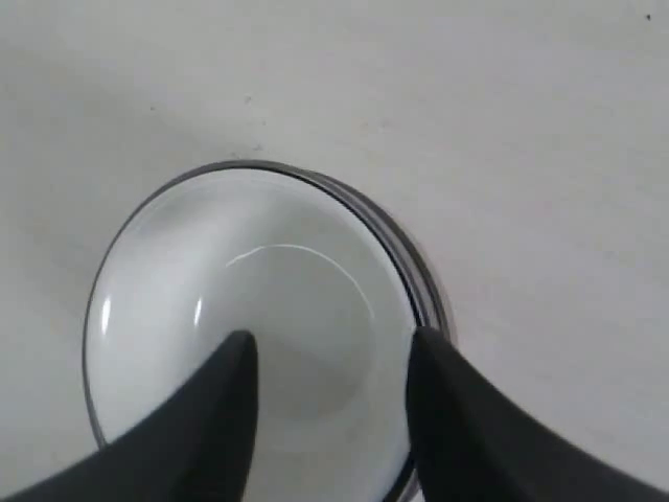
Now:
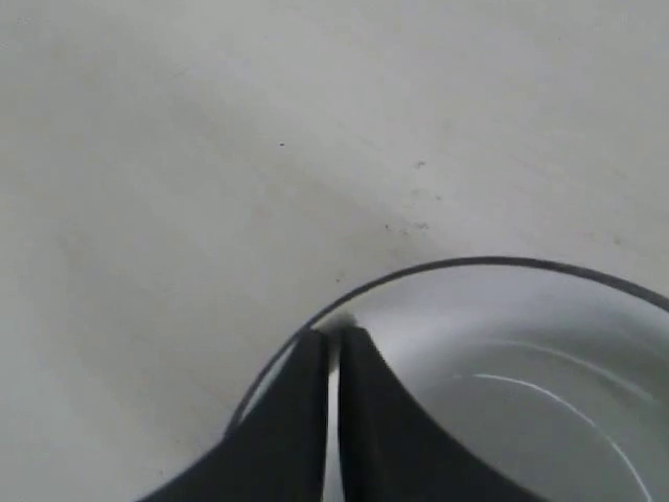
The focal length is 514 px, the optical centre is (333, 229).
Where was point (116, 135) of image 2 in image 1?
[36, 136]
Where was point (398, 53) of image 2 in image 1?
[216, 15]
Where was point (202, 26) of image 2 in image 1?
[76, 30]
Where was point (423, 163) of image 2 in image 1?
[246, 102]
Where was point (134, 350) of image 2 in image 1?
[83, 292]
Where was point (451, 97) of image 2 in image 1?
[257, 43]
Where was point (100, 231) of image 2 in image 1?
[43, 212]
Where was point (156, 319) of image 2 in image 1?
[92, 266]
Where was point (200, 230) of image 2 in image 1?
[107, 194]
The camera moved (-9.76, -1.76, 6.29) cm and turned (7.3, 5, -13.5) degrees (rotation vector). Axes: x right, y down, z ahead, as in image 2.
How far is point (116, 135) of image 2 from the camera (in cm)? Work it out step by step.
Same point in image 1: (36, 136)
Lens distortion: small
Corrected for the turn = (36, 136) rotated by (-7.3, -5, 13.5) degrees = (5, 125)
Parallax in x = 5 − 116 = -111 px
Pixels from centre = 5 − 333 = -328 px
Depth = (focal length × move right − pixels from centre × move ahead) / parallax = (514 × (-9.76) − (-328) × 6.29) / (-111) = (-5016.64 − (-2063.12)) / (-111) = -2953.52 / (-111) = 26.6 cm
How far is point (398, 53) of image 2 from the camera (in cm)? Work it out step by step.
Same point in image 1: (216, 15)
Lens distortion: small
Corrected for the turn = (216, 15) rotated by (-7.3, -5, 13.5) degrees = (220, 59)
Parallax in x = 220 − 398 = -178 px
Pixels from centre = 220 − 333 = -113 px
Depth = (focal length × move right − pixels from centre × move ahead) / parallax = (514 × (-9.76) − (-113) × 6.29) / (-178) = (-5016.64 − (-710.77)) / (-178) = -4305.87 / (-178) = 24.2 cm
